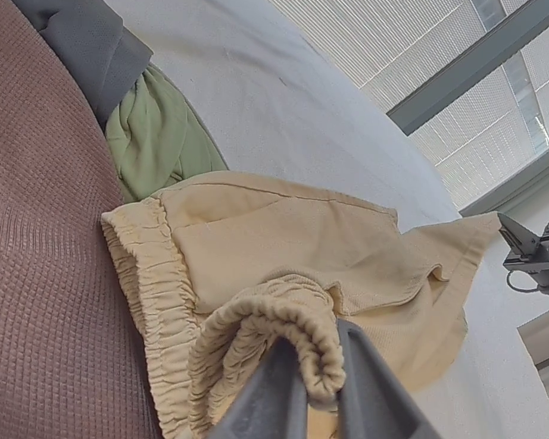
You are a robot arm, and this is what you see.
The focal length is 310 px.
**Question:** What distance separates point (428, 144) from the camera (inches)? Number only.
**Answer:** 60.7

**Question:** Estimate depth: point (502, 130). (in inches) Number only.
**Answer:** 58.3

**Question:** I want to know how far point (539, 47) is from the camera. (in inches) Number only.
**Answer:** 41.6

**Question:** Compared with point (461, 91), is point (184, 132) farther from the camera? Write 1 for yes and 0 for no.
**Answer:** 0

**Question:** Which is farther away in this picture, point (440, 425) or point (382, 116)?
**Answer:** point (382, 116)

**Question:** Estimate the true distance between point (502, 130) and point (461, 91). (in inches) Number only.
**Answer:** 21.5

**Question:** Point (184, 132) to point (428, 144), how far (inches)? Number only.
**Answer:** 65.2

